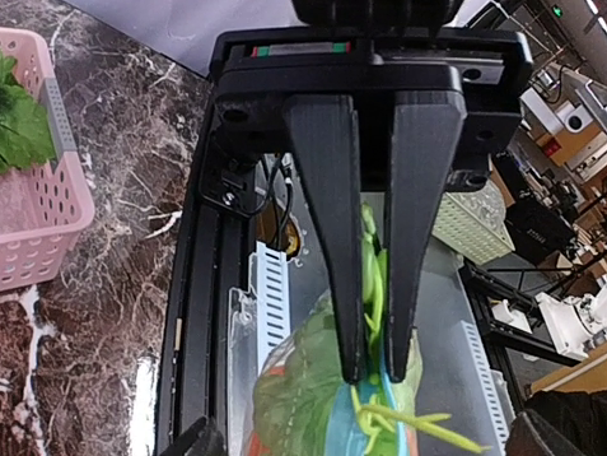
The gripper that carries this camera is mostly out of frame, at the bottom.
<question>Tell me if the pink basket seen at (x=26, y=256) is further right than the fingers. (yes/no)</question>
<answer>No</answer>
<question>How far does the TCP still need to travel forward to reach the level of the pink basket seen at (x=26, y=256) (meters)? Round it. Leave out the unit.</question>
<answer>0.13</answer>
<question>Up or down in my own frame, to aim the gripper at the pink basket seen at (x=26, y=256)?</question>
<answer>down</answer>
